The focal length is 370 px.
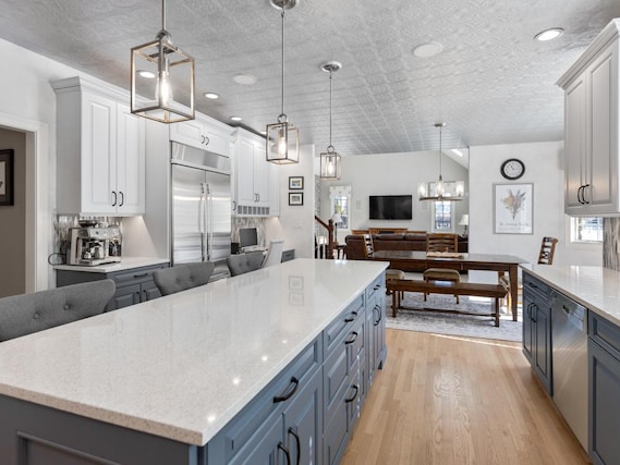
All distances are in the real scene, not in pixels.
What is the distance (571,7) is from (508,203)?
4.63m

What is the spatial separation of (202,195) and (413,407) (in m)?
3.04

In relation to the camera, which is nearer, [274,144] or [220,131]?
[274,144]

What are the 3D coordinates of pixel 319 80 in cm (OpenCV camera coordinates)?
(10, -147, 353)

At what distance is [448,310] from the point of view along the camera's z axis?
4.52m

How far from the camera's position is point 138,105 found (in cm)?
156

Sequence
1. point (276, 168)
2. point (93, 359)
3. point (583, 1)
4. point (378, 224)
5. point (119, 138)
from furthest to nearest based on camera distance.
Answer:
point (378, 224) > point (276, 168) > point (119, 138) > point (583, 1) > point (93, 359)

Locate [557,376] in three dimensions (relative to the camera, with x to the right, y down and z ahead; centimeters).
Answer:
(151, 88, 223)

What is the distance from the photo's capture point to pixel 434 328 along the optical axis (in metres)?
4.20

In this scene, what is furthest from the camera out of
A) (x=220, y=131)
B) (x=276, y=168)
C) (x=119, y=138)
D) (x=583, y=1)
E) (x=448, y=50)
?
(x=276, y=168)

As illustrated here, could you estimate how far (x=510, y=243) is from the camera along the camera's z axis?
650 centimetres

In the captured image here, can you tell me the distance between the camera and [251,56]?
3023 millimetres

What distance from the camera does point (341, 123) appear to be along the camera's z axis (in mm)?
5044

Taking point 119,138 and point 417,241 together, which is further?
point 417,241

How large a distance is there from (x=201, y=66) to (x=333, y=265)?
6.86ft

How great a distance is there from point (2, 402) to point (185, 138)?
3502 mm

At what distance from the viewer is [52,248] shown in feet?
10.5

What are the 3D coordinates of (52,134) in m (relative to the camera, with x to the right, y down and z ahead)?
(-2.20, -0.84, 3.17)

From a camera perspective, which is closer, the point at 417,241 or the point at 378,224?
the point at 417,241

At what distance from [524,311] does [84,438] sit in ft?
10.3

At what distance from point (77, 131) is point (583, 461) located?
163 inches

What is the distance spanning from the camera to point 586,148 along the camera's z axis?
234 centimetres

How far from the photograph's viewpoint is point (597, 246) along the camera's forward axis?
6145 mm
